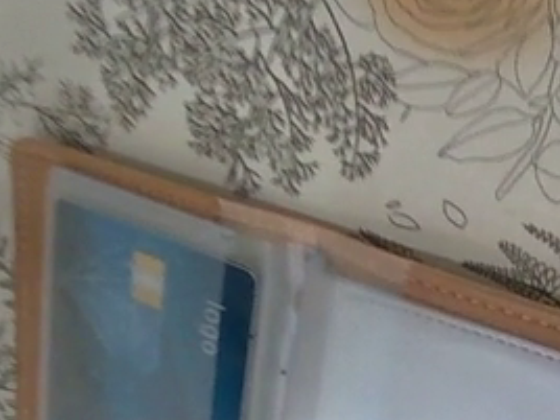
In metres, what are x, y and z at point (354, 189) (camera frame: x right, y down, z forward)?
(0.014, -0.004, 0.152)

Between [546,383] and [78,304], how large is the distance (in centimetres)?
11.1

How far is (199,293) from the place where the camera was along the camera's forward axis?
0.171m

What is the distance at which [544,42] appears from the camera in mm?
125

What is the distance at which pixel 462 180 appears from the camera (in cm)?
13.8

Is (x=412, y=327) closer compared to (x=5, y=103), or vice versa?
(x=412, y=327)

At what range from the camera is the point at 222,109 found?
0.548 feet

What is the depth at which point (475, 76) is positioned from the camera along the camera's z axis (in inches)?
5.26

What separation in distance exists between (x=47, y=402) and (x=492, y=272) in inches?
4.77

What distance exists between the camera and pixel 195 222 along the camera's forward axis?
170 millimetres

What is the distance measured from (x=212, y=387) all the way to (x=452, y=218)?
6.6 centimetres

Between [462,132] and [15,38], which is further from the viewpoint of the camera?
[15,38]

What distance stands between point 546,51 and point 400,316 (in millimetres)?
54

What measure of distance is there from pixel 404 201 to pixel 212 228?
0.042m

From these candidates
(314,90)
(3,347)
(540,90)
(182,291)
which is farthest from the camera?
(3,347)

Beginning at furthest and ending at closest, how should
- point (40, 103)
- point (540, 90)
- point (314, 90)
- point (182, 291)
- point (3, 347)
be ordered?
point (3, 347) → point (40, 103) → point (182, 291) → point (314, 90) → point (540, 90)

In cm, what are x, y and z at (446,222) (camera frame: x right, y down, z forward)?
(2.9, 0.2, 14.2)

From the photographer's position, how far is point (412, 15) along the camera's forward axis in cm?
13.9

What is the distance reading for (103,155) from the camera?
0.619ft

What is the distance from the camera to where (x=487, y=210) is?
5.37 inches

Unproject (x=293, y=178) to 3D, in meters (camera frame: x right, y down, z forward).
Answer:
(0.003, -0.006, 0.160)

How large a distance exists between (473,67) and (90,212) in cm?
9.4

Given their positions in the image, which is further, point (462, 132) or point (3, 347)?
point (3, 347)
